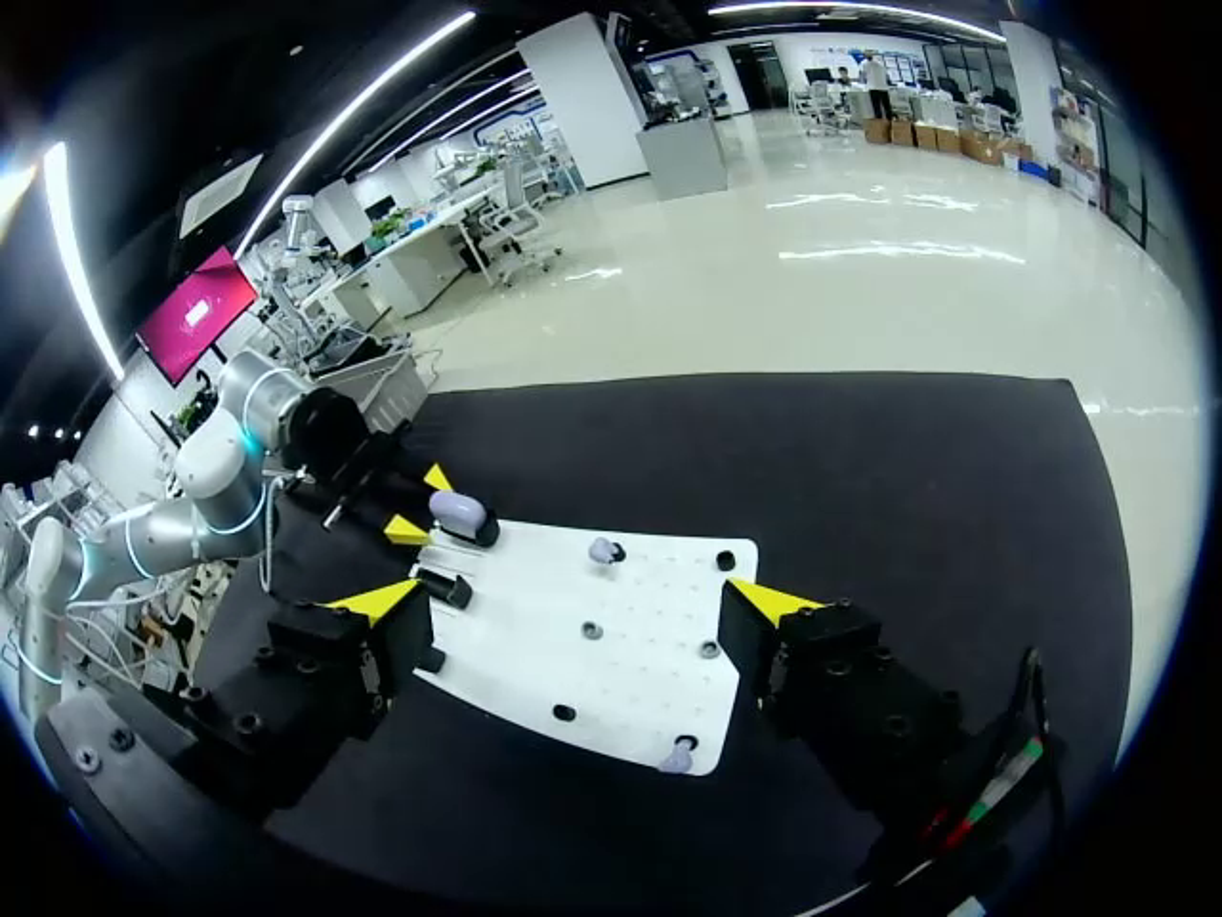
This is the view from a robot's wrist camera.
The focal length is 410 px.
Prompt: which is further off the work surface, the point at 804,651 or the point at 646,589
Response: the point at 804,651

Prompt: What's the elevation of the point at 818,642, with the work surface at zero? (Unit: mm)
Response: 169 mm

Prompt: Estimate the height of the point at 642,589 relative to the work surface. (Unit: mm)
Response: 0 mm

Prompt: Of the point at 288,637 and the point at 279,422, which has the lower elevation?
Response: the point at 279,422

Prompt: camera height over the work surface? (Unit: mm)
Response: 261 mm

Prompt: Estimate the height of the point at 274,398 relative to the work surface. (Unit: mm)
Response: 187 mm

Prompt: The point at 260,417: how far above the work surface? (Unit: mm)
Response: 184 mm

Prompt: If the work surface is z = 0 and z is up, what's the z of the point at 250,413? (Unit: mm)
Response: 193 mm

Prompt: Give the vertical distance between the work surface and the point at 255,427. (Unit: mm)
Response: 180 mm

